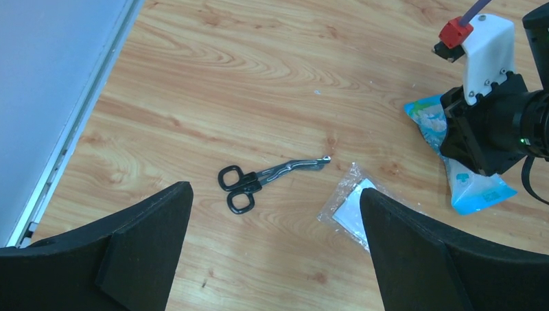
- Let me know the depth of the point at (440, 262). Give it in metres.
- Around 0.076 metres
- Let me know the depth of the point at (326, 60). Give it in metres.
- Around 0.436 metres
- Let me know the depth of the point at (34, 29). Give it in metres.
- Around 0.337 metres
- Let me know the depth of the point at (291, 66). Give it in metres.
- Around 0.430 metres
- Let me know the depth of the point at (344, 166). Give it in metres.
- Around 0.395 metres
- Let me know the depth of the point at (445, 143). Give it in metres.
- Around 0.364 metres
